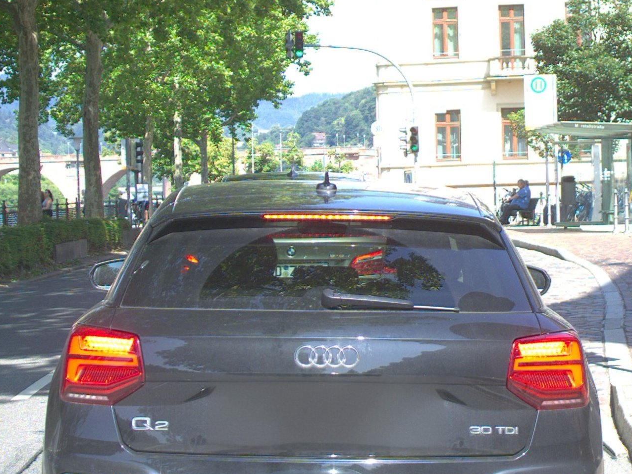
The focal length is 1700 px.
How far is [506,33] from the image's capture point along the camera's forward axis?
68.4 metres

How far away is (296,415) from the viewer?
494 centimetres

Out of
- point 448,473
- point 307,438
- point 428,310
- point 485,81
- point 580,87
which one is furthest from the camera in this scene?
point 485,81

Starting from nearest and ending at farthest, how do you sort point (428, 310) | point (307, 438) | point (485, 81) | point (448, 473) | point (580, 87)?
1. point (307, 438)
2. point (448, 473)
3. point (428, 310)
4. point (580, 87)
5. point (485, 81)

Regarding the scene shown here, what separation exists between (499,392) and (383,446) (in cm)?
39

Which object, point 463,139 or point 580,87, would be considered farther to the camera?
point 463,139

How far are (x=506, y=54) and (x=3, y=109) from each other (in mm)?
26205

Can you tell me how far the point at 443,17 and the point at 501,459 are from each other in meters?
64.7

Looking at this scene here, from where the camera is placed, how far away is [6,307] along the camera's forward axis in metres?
22.9

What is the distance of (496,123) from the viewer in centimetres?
6853

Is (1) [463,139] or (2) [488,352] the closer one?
(2) [488,352]

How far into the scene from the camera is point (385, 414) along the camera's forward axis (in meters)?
4.96

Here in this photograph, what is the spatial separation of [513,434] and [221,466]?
850mm

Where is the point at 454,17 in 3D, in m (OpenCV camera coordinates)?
(5.62, -8.87, 68.86)

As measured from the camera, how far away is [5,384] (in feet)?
42.3

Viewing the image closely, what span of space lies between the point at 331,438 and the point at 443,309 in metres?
0.58

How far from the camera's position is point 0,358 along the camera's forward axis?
50.4 ft

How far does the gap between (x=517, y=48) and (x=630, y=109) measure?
25.7 meters

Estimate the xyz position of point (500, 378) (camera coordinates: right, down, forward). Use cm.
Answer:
(54, 41, 491)

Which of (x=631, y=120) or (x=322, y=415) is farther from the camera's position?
(x=631, y=120)

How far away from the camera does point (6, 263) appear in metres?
30.6

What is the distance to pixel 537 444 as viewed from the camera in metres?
5.05

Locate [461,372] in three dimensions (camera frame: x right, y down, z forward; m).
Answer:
(0.43, 0.40, 5.06)
